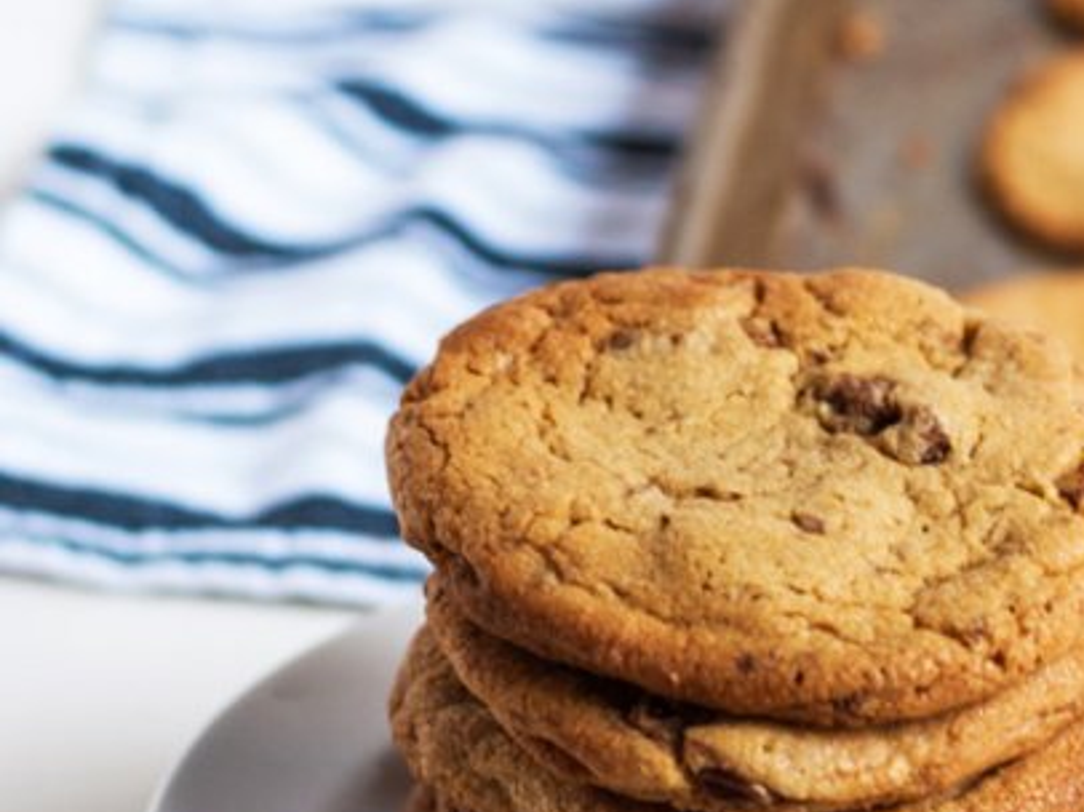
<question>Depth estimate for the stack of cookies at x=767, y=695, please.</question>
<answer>about 46.5 cm</answer>
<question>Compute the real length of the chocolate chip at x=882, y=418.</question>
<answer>about 2.1 cm</answer>
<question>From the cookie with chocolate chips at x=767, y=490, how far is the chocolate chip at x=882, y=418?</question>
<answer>about 2.2 cm</answer>
